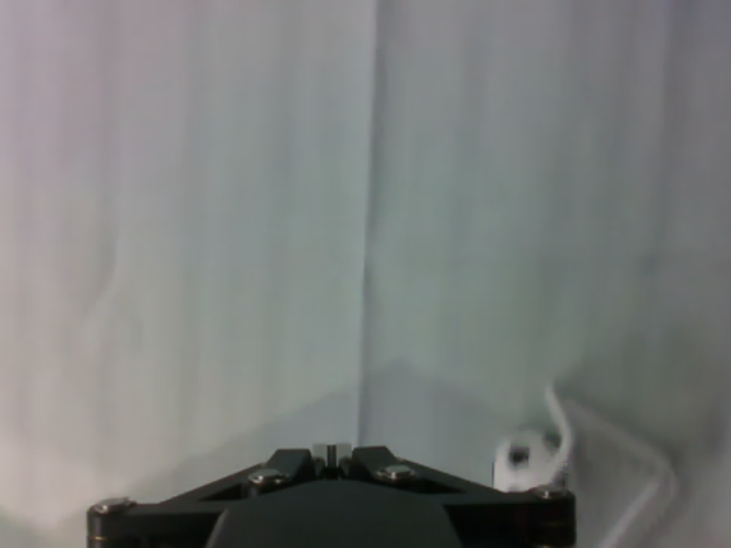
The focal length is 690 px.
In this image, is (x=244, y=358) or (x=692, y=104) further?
(x=244, y=358)

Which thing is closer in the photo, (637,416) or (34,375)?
(637,416)

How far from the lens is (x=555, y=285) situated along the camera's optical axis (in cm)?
30.4

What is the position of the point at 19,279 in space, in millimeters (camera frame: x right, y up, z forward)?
(-165, -3, 325)

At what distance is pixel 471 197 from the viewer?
300 millimetres

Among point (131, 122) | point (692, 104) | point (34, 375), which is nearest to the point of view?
point (692, 104)

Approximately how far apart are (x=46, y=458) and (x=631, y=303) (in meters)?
0.29

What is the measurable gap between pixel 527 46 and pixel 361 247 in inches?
4.30

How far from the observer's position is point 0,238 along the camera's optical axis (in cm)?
32.2

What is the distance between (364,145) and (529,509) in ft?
0.68

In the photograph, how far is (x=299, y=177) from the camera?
0.30 m

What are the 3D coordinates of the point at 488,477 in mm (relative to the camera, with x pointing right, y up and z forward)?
(57, -94, 323)

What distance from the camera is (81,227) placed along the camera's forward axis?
318 mm

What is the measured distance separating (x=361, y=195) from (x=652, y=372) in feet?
0.49

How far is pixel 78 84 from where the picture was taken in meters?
0.31

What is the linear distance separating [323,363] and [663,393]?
151 millimetres

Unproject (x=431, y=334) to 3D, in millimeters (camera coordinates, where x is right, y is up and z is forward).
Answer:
(30, -27, 313)

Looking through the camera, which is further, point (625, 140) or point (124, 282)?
point (124, 282)

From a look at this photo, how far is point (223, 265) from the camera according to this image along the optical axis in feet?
1.03

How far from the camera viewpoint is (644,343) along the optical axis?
1.003 ft

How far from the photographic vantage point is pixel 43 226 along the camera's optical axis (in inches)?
12.58

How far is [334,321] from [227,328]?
5.1cm

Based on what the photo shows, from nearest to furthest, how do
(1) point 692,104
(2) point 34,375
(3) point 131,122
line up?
(1) point 692,104 < (3) point 131,122 < (2) point 34,375
